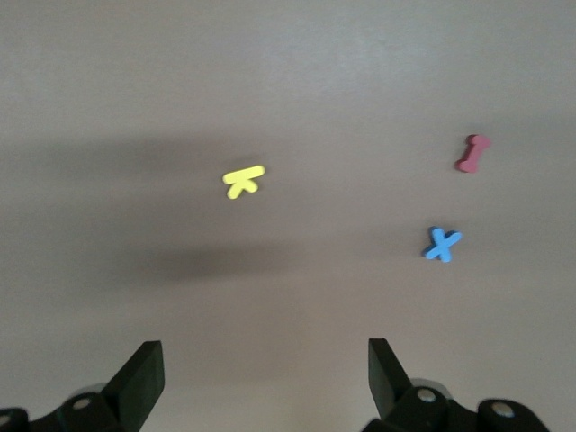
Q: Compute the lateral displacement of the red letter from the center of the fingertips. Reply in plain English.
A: The sideways correction needed to align the end effector with the red letter is 17.0 cm to the right.
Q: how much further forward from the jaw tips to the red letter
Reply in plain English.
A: Along the tool axis, the red letter sits beyond the tool tip by 14.6 cm.
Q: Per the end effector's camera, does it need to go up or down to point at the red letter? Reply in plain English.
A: To aim directly at the red letter, the end effector must shift, in its own camera frame, up.
